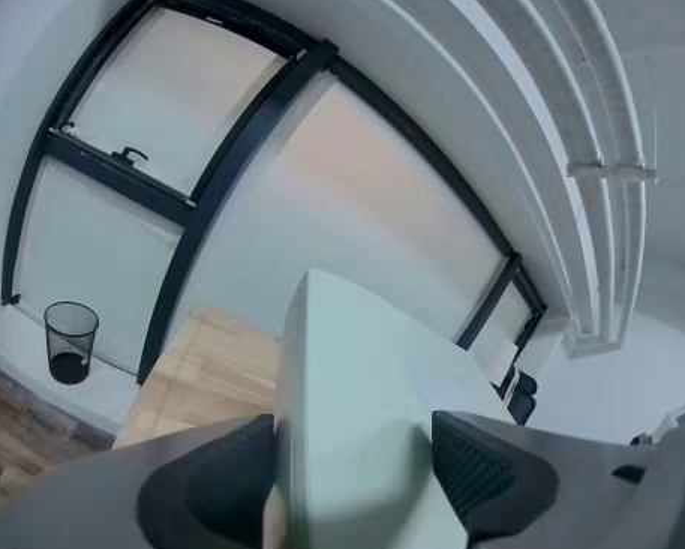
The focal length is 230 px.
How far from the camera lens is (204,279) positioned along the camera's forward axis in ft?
2.831

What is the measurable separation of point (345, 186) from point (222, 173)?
48.5 cm

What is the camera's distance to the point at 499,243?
1283 mm

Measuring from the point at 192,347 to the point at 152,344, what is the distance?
2.186 feet

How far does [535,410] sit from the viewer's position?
1.726 metres

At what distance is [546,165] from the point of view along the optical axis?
80.7 cm

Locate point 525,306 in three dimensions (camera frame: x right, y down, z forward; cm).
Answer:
(154.6, 23.0, 157.2)

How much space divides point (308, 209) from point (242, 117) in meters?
0.429

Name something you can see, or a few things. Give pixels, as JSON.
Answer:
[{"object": "folder", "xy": [352, 449]}]

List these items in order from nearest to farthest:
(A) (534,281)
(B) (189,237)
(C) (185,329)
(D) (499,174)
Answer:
(C) (185,329) < (B) (189,237) < (D) (499,174) < (A) (534,281)

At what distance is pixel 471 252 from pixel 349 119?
97.7 centimetres

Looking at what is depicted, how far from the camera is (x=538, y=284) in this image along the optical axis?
143.7 cm

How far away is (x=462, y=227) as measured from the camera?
1.193 metres

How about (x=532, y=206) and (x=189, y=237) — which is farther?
(x=532, y=206)

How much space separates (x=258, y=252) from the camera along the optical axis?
91.1 cm

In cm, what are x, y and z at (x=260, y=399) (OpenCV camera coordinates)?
(-14.4, 20.9, 33.9)

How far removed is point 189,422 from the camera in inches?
8.72

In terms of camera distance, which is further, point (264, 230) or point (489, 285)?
point (489, 285)
